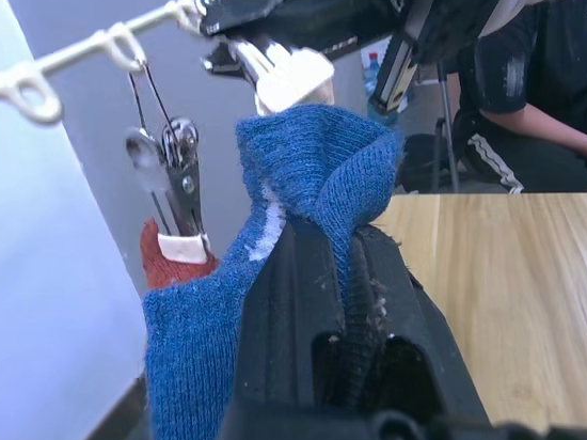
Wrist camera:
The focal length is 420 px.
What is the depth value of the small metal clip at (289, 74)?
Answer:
11.8 centimetres
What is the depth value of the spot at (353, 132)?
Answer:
10.3 centimetres
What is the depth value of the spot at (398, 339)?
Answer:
6.3 centimetres
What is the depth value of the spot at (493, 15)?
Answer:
14.0 centimetres
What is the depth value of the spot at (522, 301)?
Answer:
36.0 centimetres
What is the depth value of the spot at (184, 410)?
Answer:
8.6 centimetres
